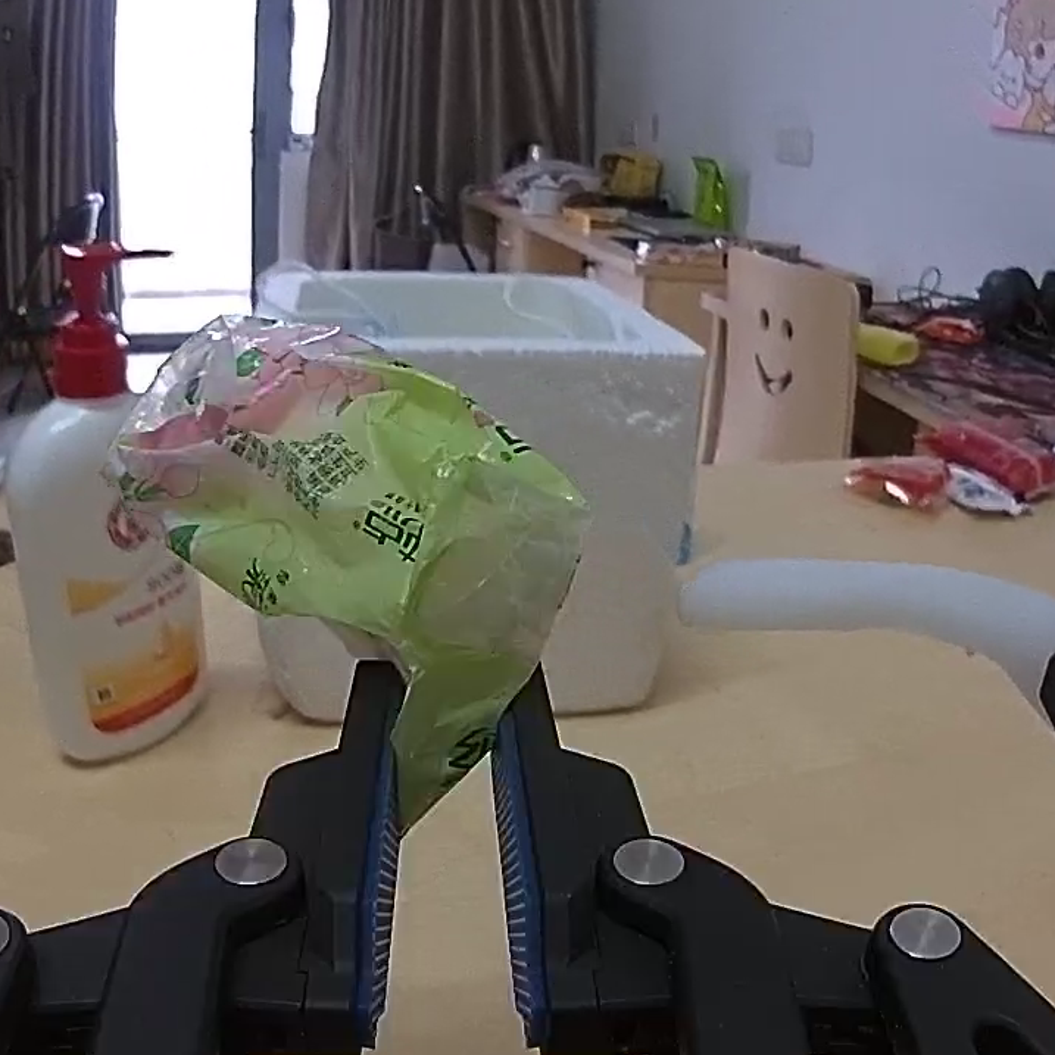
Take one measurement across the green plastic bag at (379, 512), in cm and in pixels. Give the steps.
Actual size ≈ 3.9 cm
Opposite edges: (265, 612), (489, 417)
Apparent size = √((489 − 265)² + (612 − 417)²) = 297 px
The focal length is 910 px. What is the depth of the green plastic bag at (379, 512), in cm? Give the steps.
Depth = focal length × actual size / apparent size = 910 × 3.9 / 297 = 11.9 cm
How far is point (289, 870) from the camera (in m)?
0.079
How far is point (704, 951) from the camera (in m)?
0.068
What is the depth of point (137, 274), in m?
3.757
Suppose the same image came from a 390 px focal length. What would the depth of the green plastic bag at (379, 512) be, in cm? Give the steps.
Depth = focal length × actual size / apparent size = 390 × 3.9 / 297 = 5.1 cm
